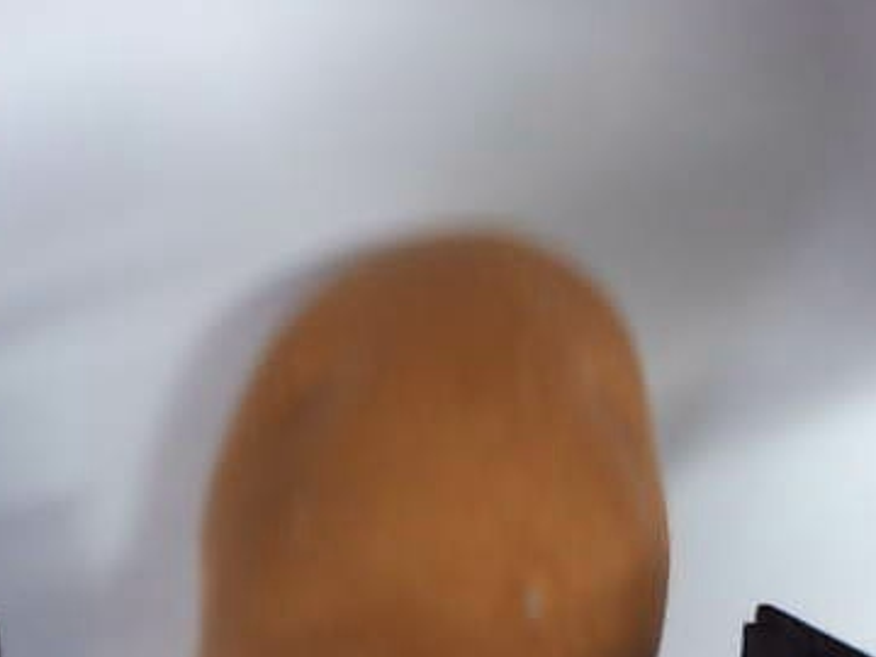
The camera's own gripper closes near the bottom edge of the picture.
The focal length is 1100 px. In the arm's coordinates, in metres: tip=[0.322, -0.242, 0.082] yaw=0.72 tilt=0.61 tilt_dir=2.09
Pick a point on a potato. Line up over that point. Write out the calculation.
Potato: pixel (431, 558)
Spot straight below the gripper: (370, 650)
Error right in the picture ≈ 0.008 m
Error up in the picture ≈ 0.012 m
Picture right, in the arm's axes = (cos(yaw), sin(yaw)) = (cos(0.72), sin(0.72)) = (0.752, 0.659)
Picture up, in the arm's axes = (-sin(yaw), cos(yaw)) = (-0.659, 0.752)
Move = error right × picture right + error up × picture up = 0.008 × (0.752, 0.659) + 0.012 × (-0.659, 0.752) = (-0.002, 0.014) m
New position = tip + move = (0.322, -0.242) + (-0.002, 0.014) = (0.320, -0.228) m
Distance to move = √((-0.002)² + 0.014²) = 0.014 m
Lined up to begin with (within 0.02 m)? 0.014 < 0.02, so yes
